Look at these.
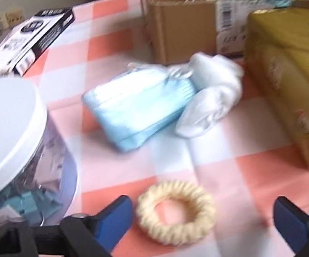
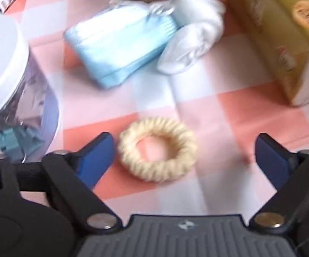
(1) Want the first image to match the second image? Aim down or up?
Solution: Down.
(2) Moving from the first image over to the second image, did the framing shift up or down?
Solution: Down.
